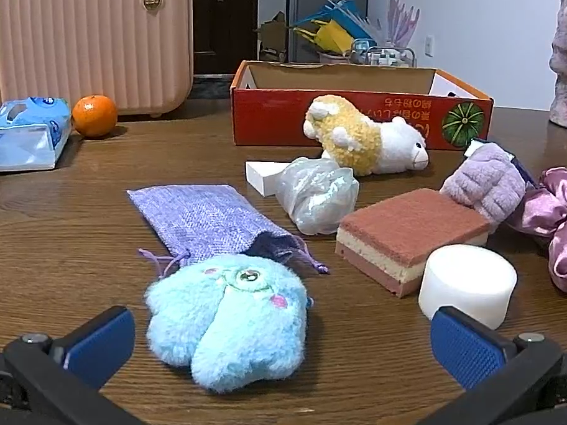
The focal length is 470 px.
If a point cloud filter discards everything beyond a cutoff distance, which of the red-brown sponge at pixel 411,238 or the yellow-white plush at pixel 365,141 could survive while the other is cut?
Answer: The red-brown sponge.
If this photo were cropped to just its left half, would most of the white foam cylinder at pixel 467,284 survive the crop?
Answer: No.
Calling sorted(objects, key=lambda o: o.y) on pixel coordinates with y pointing down, which is last, the red-brown sponge at pixel 411,238 or the blue plush at pixel 228,325?
Answer: The blue plush.
With only rightward moves allowed in the camera's view, which of the white foam cylinder at pixel 467,284 or the blue plush at pixel 228,325 should be moved to close the gap between them?
Answer: The blue plush.
Starting from the middle of the photo, should the arm slide left or right to avoid the red-brown sponge at pixel 411,238?
Answer: Left.
Always grabbing the leftmost remaining item in view, which of the yellow-white plush at pixel 365,141 or the purple cloth pouch at pixel 206,219 gets picked second?
Answer: The yellow-white plush.
